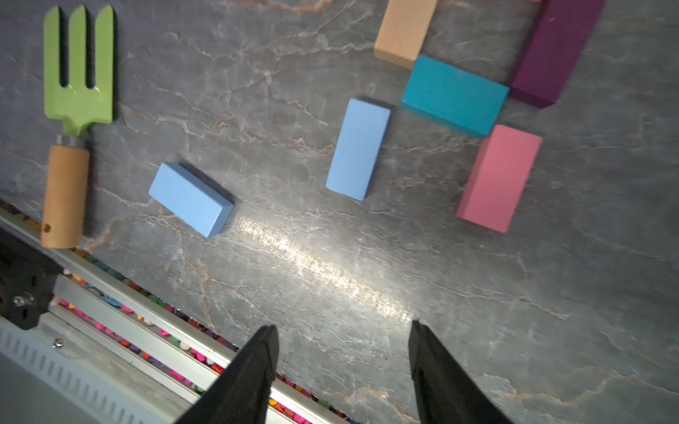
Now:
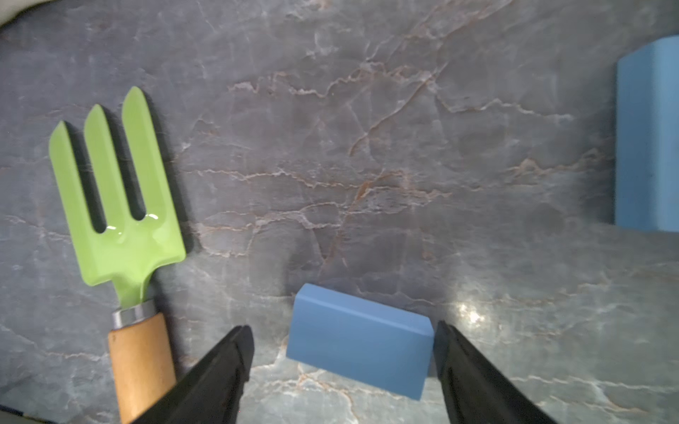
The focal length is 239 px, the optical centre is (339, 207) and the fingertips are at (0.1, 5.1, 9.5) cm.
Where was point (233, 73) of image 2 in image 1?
[169, 24]
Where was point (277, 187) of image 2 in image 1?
[175, 102]
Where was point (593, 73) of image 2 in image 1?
[342, 106]
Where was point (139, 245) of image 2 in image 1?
[84, 104]
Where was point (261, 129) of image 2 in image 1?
[176, 65]
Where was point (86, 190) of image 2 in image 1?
[61, 56]
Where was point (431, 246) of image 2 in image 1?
[245, 166]
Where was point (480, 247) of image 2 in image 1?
[267, 176]
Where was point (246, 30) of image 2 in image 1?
[183, 3]
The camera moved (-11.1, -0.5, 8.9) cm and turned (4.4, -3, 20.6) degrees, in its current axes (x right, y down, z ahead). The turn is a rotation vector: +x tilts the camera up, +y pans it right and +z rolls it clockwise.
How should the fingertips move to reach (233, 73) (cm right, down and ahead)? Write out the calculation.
Same point in image 1: (169, 24)
Lens distortion: small
Corrected for the turn = (169, 24) rotated by (-4.4, 3, -20.6) degrees = (148, 120)
Disparity in x = 148 - 233 = -85 px
Pixels from centre = 148 - 339 = -191 px
Depth = (focal length × move right - pixels from centre × move ahead) / disparity = (239 × (-11.1) - (-191) × 8.9) / (-85) = (-2652.9 - (-1699.9)) / (-85) = -953 / (-85) = 11.2 cm
Right of the camera ≈ -5.0 cm
Down from the camera ≈ -5.9 cm
From the fingertips = (right, down, depth) - fingertips = (-5.0, -5.9, 11.2) - (0.1, 5.1, 9.5) = (-5.1, -11.0, 1.7) cm
Between the fingers? no
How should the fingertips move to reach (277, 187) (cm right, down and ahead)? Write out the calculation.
Same point in image 1: (175, 102)
Lens distortion: small
Corrected for the turn = (175, 102) rotated by (-4.4, 3, -20.6) degrees = (174, 184)
Disparity in x = 174 - 277 = -103 px
Pixels from centre = 174 - 339 = -165 px
Depth = (focal length × move right - pixels from centre × move ahead) / disparity = (239 × (-11.1) - (-165) × 8.9) / (-103) = (-2652.9 - (-1468.5)) / (-103) = -1184.4 / (-103) = 11.5 cm
Right of the camera = (x - centre x) × depth / focal length = (277 - 339) × 11.5 / 239 = -3.0 cm
Down from the camera = (y - centre y) × depth / focal length = (187 - 207) × 11.5 / 239 = -1.0 cm
From the fingertips = (right, down, depth) - fingertips = (-3.0, -1.0, 11.5) - (0.1, 5.1, 9.5) = (-3.1, -6.1, 2.0) cm
Between the fingers? no
